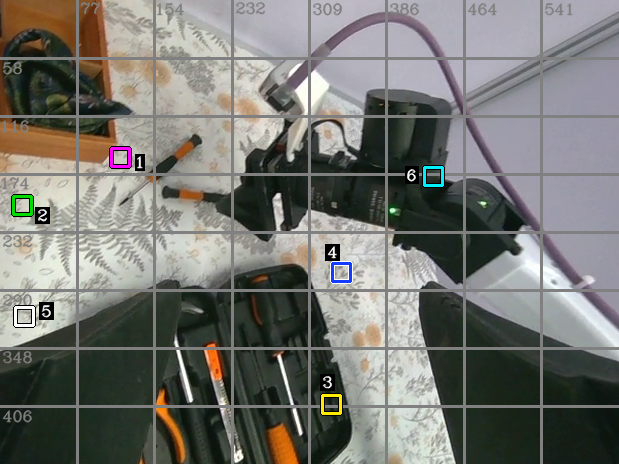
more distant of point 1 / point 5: point 1
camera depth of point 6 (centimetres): 34.4
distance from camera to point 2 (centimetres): 37.4
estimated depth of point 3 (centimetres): 53.0
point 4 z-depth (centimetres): 65.8
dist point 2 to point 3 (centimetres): 42.5
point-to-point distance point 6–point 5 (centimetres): 38.0
